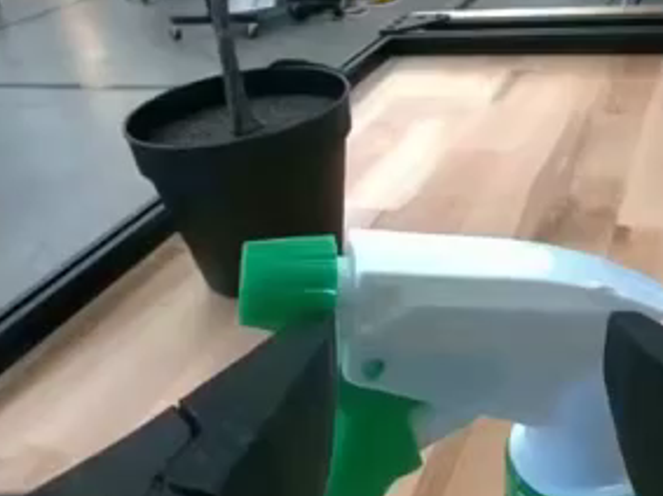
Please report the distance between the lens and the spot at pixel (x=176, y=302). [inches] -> roughly 14 inches
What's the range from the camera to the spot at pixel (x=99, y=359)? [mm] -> roughly 334 millimetres
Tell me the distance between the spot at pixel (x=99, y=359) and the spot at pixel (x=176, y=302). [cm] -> roughly 4 centimetres
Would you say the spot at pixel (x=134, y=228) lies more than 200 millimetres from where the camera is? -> yes
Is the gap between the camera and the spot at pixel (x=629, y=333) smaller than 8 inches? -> yes
